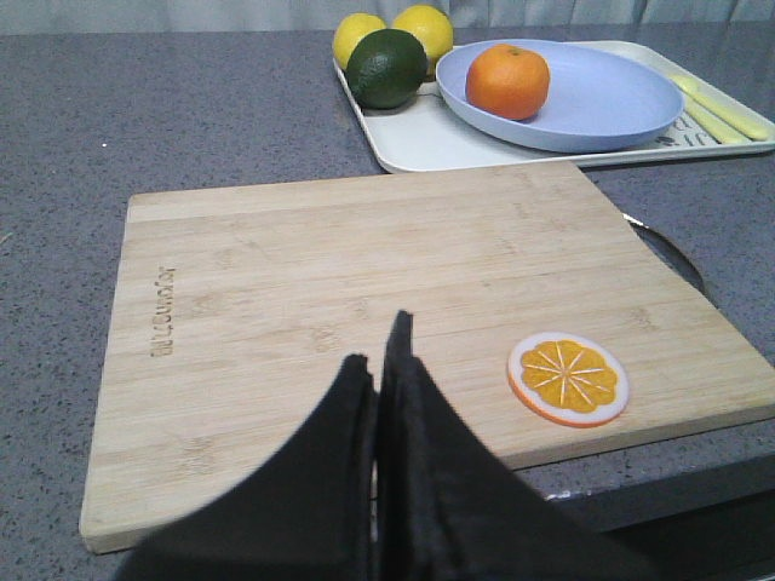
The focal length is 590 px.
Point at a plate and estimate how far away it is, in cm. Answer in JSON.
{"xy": [609, 103], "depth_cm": 60.4}
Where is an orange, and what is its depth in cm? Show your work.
Position in the image: (506, 81)
Edge pixels: (468, 69), (547, 93)
Size in the image = sqrt((547 - 468)**2 + (93 - 69)**2) = 83 px
Actual size ~ 7.2 cm
Depth = focal length * actual size / size in the image = 590 * 7.2 / 83 = 51.2 cm
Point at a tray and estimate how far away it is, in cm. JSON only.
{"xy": [420, 136], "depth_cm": 52.6}
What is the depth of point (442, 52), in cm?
60.0
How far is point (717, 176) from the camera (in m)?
0.498
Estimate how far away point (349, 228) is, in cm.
38.5
